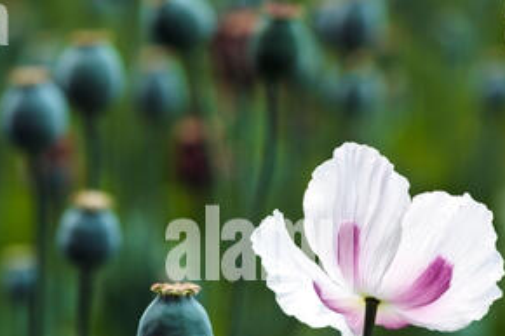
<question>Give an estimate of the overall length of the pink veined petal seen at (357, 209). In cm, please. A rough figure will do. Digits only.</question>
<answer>6</answer>
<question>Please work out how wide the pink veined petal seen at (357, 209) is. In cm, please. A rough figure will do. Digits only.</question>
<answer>4</answer>
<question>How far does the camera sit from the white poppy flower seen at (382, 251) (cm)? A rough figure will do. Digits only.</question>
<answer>98</answer>
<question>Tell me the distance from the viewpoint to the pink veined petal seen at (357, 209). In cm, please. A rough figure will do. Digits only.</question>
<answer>98</answer>
